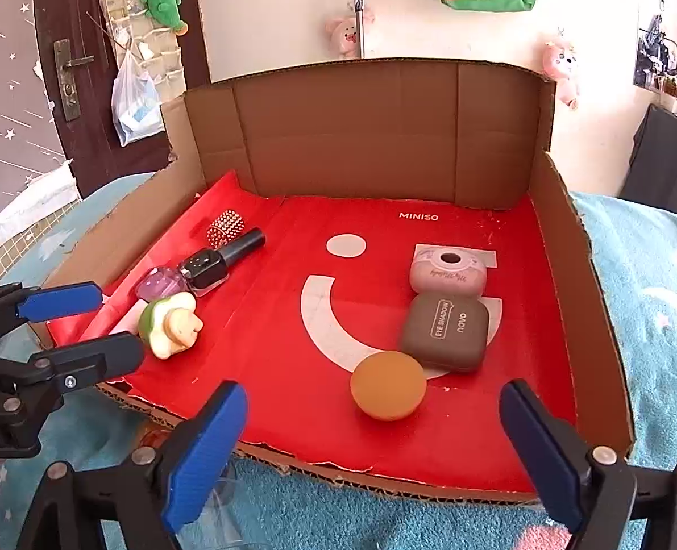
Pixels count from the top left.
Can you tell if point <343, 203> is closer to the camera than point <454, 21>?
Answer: Yes.
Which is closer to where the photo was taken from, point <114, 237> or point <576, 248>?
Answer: Point <576, 248>.
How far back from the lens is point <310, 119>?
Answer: 0.30 metres.
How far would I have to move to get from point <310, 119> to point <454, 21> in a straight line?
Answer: 1.06 metres.
